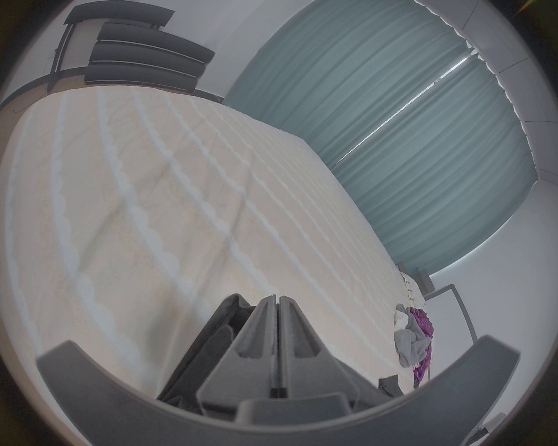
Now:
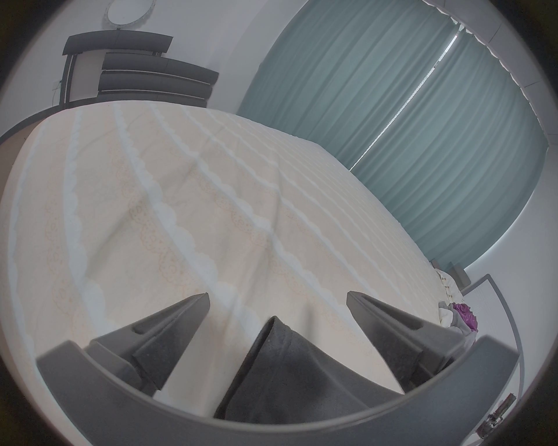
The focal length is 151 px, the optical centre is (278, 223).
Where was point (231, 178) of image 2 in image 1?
[201, 180]
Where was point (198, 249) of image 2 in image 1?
[166, 248]
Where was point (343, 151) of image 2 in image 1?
[327, 148]
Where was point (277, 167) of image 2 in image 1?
[249, 167]
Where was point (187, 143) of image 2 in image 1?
[164, 141]
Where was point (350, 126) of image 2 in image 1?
[339, 125]
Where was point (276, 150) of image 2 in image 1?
[253, 147]
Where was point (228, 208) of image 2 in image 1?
[194, 211]
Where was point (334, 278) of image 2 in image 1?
[283, 277]
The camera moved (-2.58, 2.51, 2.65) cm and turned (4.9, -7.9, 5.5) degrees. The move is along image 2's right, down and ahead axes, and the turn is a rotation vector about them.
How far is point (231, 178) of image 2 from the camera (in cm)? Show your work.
In image 1: (201, 180)
Lens distortion: too large to triangulate
Depth by eye ≈ 19.3 cm
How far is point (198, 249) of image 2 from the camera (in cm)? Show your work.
In image 1: (166, 248)
Lens distortion: too large to triangulate
Depth by eye ≈ 11.1 cm
